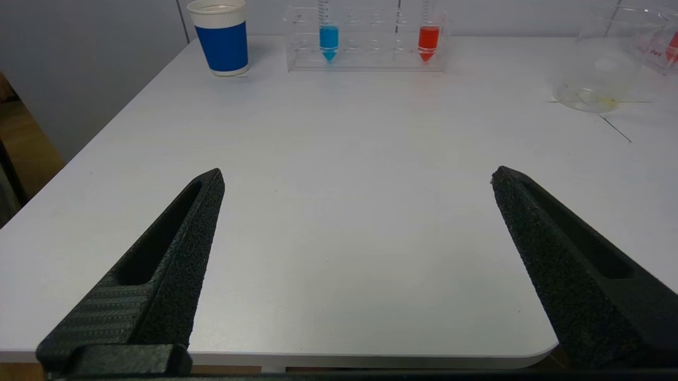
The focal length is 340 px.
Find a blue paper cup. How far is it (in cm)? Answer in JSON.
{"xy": [220, 27], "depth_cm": 45.3}
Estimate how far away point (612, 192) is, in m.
0.311
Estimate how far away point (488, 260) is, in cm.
25.5
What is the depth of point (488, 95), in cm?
45.5
